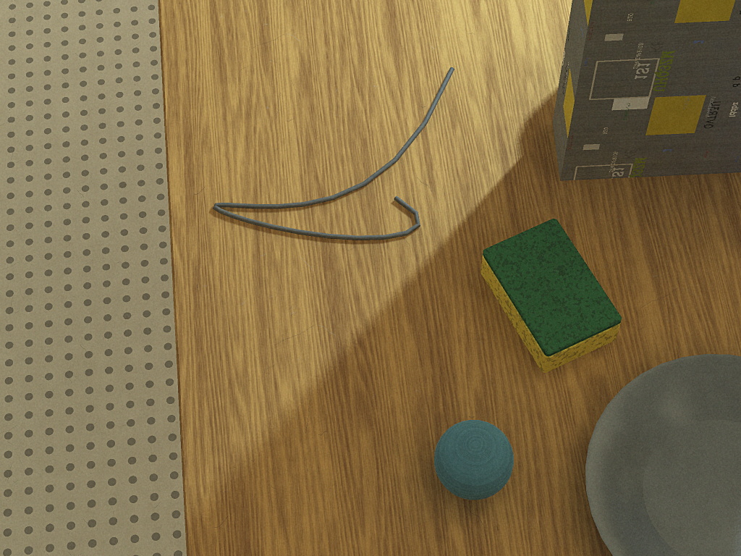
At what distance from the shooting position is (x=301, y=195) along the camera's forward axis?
3.993ft

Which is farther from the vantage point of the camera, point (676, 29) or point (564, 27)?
point (564, 27)

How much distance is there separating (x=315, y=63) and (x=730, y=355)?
429mm

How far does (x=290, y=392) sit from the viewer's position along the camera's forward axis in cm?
113.2

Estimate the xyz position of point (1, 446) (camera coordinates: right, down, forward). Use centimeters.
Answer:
(-52.3, 23.8, 213.2)

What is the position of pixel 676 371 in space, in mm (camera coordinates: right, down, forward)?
(226, 69, 1112)

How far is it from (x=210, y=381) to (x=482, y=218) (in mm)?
254

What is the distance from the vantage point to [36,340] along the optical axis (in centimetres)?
221.4

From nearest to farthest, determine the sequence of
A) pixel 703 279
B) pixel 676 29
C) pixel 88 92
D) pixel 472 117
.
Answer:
1. pixel 676 29
2. pixel 703 279
3. pixel 472 117
4. pixel 88 92

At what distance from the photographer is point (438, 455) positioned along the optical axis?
3.481 ft

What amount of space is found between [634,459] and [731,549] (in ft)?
0.304

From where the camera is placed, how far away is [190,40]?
4.250 ft

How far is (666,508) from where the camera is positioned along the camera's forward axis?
107.9 cm

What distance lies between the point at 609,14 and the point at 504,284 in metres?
0.220

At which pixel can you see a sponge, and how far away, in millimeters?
(550, 295), 1130 millimeters

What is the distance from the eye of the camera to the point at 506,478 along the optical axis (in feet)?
3.476

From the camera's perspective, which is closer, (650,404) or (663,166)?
(650,404)

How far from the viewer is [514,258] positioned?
1146 mm
